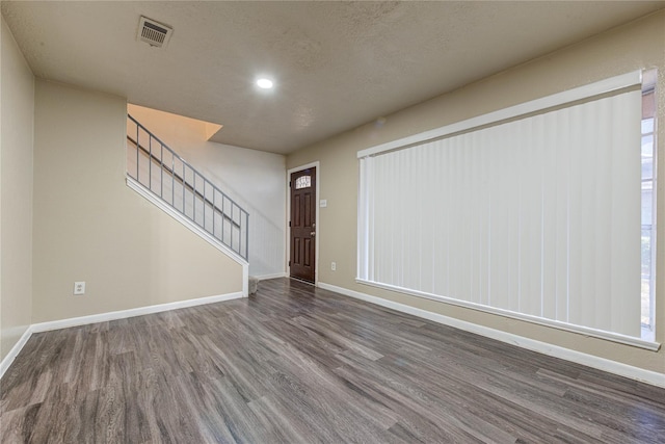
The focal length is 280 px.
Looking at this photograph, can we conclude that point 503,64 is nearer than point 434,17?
No

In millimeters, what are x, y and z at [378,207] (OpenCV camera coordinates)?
(651, -205, 4004)

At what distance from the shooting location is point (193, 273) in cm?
378

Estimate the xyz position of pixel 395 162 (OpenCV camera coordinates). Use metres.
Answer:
(0.83, -0.78, 3.76)

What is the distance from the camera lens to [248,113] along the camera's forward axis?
3729 mm

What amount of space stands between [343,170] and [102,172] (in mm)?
3056

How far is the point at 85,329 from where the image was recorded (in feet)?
9.50

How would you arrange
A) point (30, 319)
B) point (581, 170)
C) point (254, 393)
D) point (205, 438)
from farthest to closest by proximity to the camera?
point (30, 319) → point (581, 170) → point (254, 393) → point (205, 438)

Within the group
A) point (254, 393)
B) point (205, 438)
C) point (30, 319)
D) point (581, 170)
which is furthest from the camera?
point (30, 319)

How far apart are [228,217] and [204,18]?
11.5 feet

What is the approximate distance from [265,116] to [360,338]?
3.00 m

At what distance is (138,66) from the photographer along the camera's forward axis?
2.62m

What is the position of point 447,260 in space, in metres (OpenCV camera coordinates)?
(1.28, 0.43, 3.17)

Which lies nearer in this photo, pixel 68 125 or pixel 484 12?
pixel 484 12

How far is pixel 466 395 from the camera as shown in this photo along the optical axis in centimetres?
184

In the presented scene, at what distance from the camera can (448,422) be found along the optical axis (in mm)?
1587

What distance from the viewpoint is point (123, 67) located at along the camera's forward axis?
2641 mm

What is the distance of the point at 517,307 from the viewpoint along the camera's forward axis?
8.57ft

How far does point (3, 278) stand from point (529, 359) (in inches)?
161

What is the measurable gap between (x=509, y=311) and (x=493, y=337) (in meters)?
0.31

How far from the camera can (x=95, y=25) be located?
209 cm

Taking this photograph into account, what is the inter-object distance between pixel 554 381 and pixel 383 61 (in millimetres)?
2821
